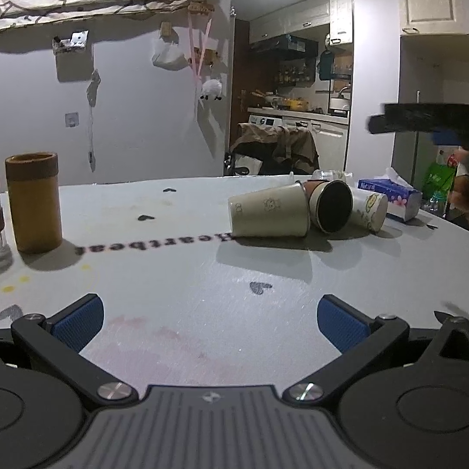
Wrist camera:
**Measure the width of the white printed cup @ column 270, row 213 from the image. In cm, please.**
6.4 centimeters

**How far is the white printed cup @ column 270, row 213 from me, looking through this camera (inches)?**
16.4 inches

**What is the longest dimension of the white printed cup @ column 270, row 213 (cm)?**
10.3 centimeters

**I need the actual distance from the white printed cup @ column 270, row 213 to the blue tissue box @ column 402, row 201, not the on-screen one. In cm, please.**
29.2 centimeters

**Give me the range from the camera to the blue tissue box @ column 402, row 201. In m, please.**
0.518 meters

